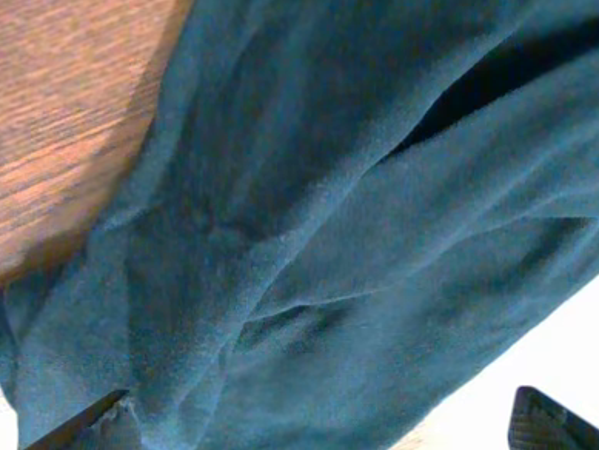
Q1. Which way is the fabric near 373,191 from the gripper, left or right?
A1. right

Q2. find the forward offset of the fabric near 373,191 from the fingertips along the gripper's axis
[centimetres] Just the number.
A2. 11.0

